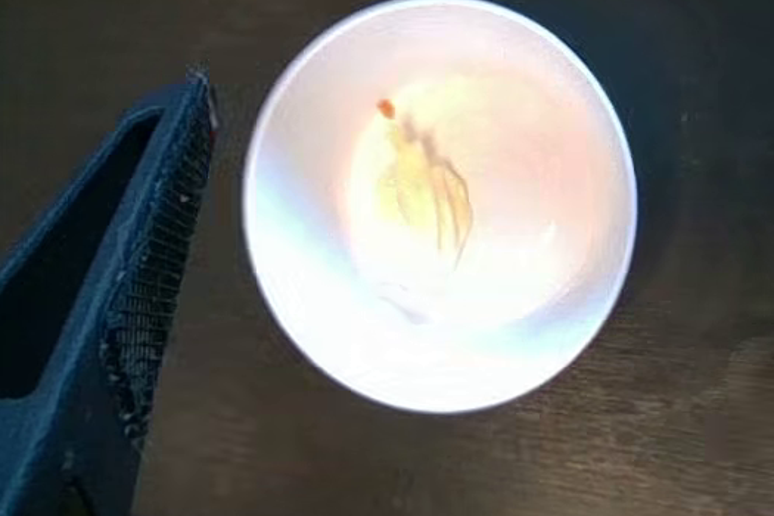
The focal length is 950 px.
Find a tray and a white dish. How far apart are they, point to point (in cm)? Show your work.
Tray: pixel (645, 499), depth ≈ 30.5 cm
White dish: pixel (441, 300), depth ≈ 32.0 cm
Offset across the image ≈ 9.0 cm
Depth offset = 32.0 − 30.5 = 1.5 cm
Total distance = √(offset across the image² + depth offset²) = √(9.0² + 1.5²) = 9.1 cm
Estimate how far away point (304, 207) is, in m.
0.314
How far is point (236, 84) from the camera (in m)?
0.361
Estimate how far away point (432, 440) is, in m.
0.330
